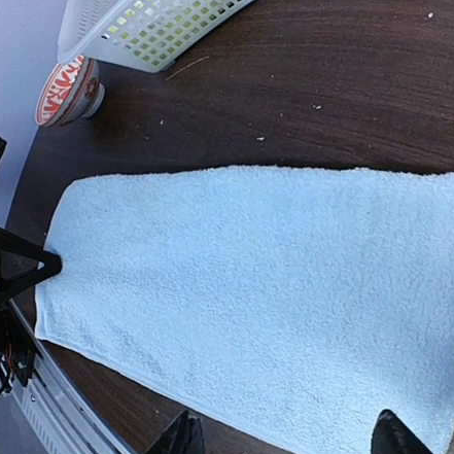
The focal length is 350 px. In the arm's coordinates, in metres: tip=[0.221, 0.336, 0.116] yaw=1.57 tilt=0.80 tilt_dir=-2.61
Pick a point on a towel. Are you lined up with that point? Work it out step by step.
Towel: at (289, 302)
Spot straight below the gripper: (369, 381)
Error right in the image ≈ -0.046 m
Error up in the image ≈ 0.047 m
Image right, in the arm's axes = (cos(yaw), sin(yaw)) = (cos(1.57), sin(1.57)) = (0.001, 1.000)
Image up, in the arm's axes = (-sin(yaw), cos(yaw)) = (-1.000, 0.001)
Move = error right × image right + error up × image up = -0.046 × (0.001, 1.000) + 0.047 × (-1.000, 0.001) = (-0.047, -0.046) m
New position = tip + move = (0.221, 0.336) + (-0.047, -0.046) = (0.174, 0.290) m
Length of the move = √((-0.047)² + (-0.046)²) = 0.066 m
Lined up (within 0.02 m)? 0.066 ≥ 0.02, so no
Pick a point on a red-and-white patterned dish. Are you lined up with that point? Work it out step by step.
Red-and-white patterned dish: at (72, 95)
Spot straight below the gripper: (369, 381)
Error right in the image ≈ -0.280 m
Error up in the image ≈ 0.276 m
Image right, in the arm's axes = (cos(yaw), sin(yaw)) = (cos(1.57), sin(1.57)) = (0.001, 1.000)
Image up, in the arm's axes = (-sin(yaw), cos(yaw)) = (-1.000, 0.001)
Move = error right × image right + error up × image up = -0.280 × (0.001, 1.000) + 0.276 × (-1.000, 0.001) = (-0.276, -0.280) m
New position = tip + move = (0.221, 0.336) + (-0.276, -0.280) = (-0.055, 0.056) m
Length of the move = √((-0.276)² + (-0.280)²) = 0.393 m
Lined up (within 0.02 m)? 0.393 ≥ 0.02, so no
